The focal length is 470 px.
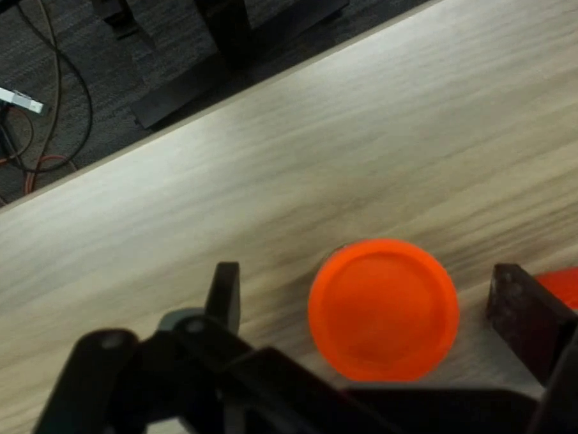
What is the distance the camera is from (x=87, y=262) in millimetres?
214

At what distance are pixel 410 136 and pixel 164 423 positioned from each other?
0.175 meters

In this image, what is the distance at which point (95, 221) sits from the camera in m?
0.212

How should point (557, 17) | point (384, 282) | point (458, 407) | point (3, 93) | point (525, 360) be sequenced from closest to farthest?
point (458, 407) → point (525, 360) → point (384, 282) → point (557, 17) → point (3, 93)

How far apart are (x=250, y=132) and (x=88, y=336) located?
0.411ft

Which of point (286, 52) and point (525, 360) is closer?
point (525, 360)

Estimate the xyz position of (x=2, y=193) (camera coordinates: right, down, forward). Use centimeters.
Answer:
(-78.7, -6.5, 127.0)

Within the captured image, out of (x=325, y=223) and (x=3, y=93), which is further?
(x=3, y=93)

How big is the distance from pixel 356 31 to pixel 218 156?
3.732 ft

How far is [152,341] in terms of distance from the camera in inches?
4.54

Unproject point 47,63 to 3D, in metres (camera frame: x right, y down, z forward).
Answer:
(-0.648, -0.412, 1.242)

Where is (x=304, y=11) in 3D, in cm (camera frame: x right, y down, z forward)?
(3.8, -52.0, 118.5)

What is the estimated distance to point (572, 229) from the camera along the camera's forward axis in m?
0.214

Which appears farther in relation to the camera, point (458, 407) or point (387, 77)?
point (387, 77)

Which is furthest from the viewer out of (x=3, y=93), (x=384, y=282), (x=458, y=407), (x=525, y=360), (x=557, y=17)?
(x=3, y=93)

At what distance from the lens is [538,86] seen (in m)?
0.209

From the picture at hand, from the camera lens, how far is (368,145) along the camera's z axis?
21.0 centimetres

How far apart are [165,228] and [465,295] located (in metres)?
0.141

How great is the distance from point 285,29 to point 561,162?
108.6 centimetres

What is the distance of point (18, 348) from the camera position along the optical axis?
0.217 metres

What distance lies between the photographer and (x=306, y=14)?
118.6 cm

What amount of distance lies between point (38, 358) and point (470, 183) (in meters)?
0.215

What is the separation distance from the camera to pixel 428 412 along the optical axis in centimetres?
8.9
